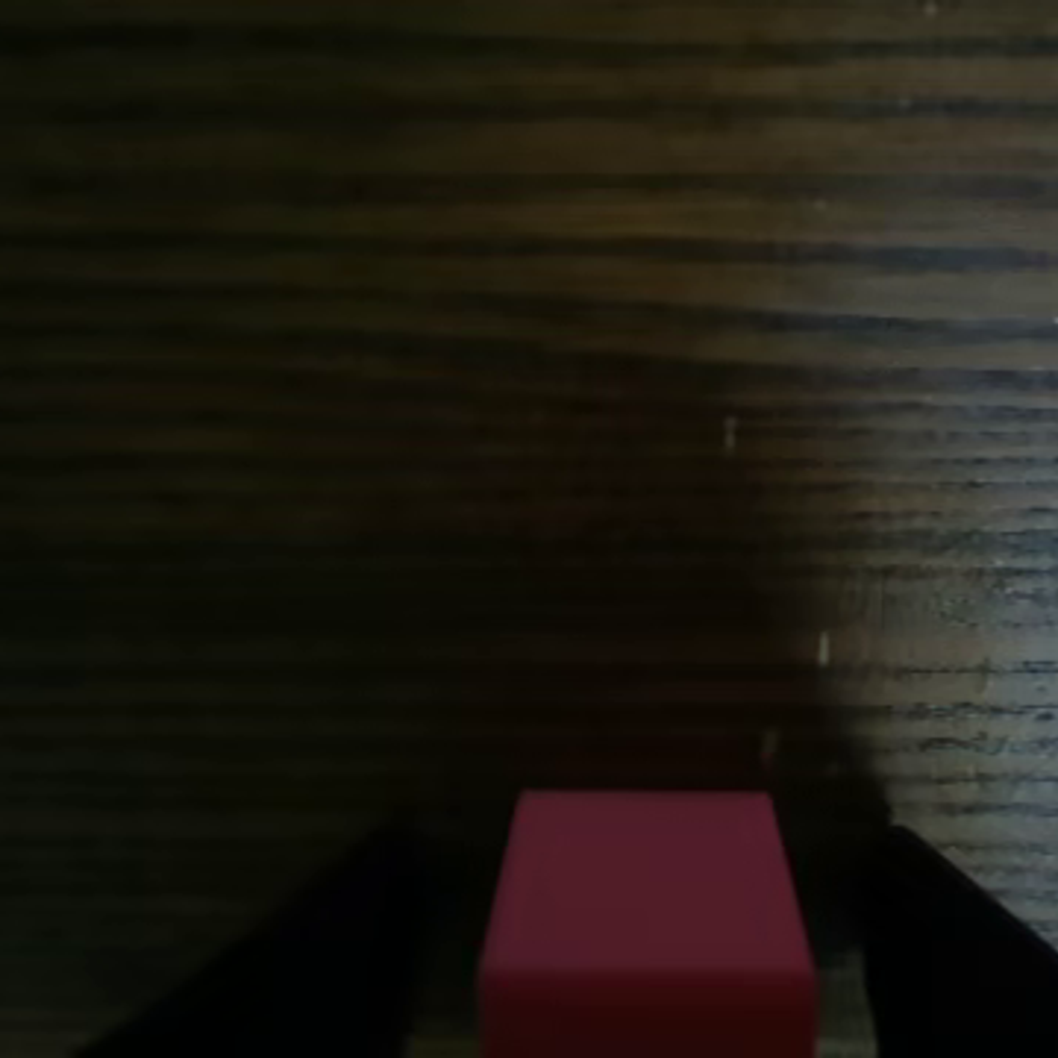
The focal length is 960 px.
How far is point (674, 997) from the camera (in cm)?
6.8
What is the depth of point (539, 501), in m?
0.090
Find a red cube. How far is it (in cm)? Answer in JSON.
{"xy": [645, 959], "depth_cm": 7.0}
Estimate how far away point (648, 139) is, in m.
0.083
